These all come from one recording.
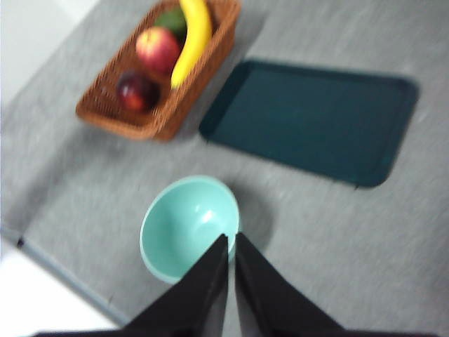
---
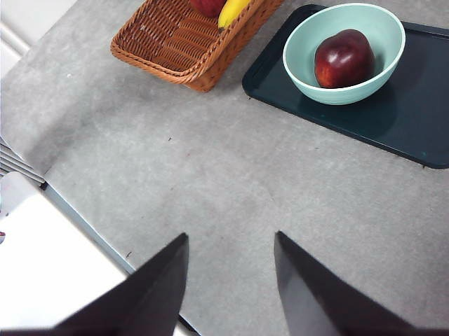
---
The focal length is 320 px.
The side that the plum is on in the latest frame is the right.
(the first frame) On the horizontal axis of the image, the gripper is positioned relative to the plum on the right.
